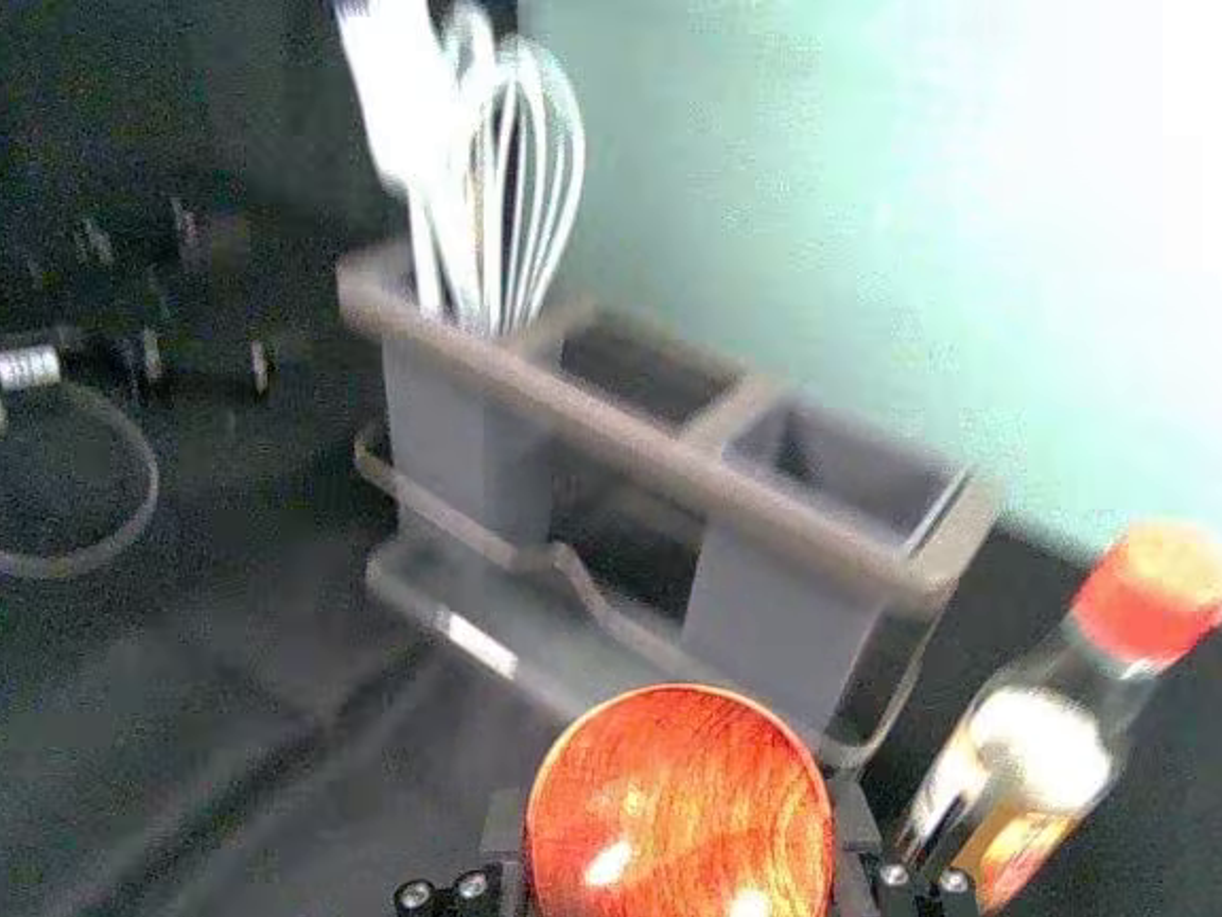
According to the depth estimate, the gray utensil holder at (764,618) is 27 cm from the camera.
